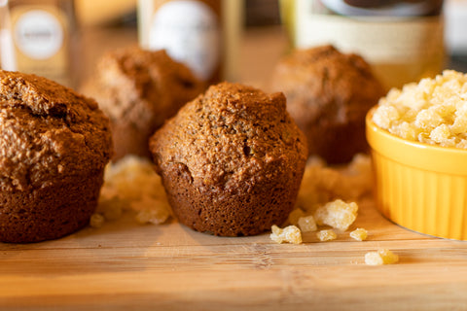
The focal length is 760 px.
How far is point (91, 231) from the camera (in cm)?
34.0
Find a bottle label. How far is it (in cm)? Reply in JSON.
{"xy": [41, 42], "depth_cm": 49.2}
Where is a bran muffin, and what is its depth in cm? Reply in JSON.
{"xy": [232, 160], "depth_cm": 32.2}
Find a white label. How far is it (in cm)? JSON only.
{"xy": [38, 34], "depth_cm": 48.9}
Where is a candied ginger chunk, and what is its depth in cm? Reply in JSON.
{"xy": [337, 214], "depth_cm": 33.7}
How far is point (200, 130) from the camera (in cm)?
33.0
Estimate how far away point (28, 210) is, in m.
0.322
